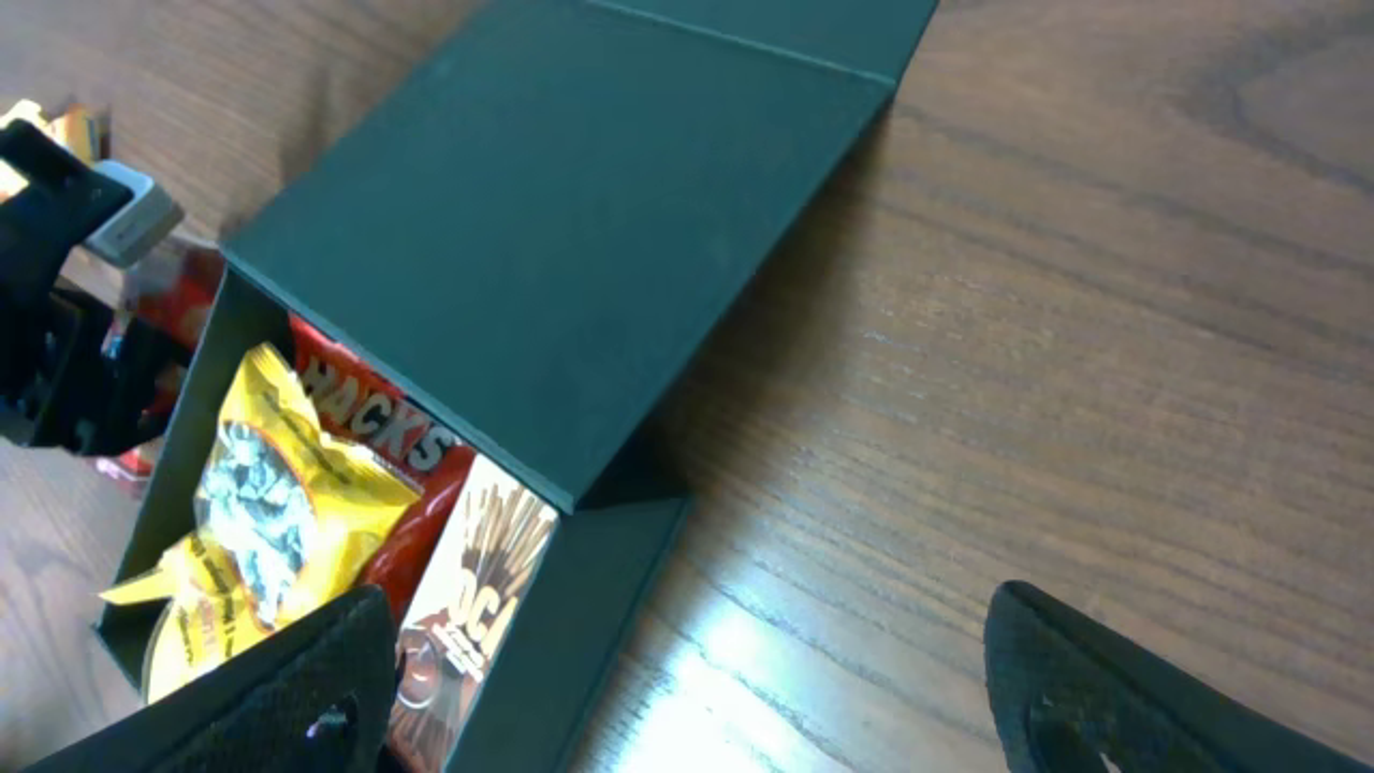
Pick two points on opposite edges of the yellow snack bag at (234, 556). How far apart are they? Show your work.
Real size ≈ 12.5 cm
Opposite edges: (144, 676), (326, 434)
Size in pixels = √((326 − 144)² + (676 − 434)²) = 303 px
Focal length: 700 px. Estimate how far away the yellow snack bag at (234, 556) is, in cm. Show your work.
Distance = focal length × real size ÷ size in pixels = 700 × 12.5 ÷ 303 = 28.9 cm
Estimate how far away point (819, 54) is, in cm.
25.5
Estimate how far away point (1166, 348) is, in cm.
20.3
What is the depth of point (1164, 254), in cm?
20.5
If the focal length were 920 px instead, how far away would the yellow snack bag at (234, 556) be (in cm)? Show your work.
Distance = focal length × real size ÷ size in pixels = 920 × 12.5 ÷ 303 = 38.0 cm
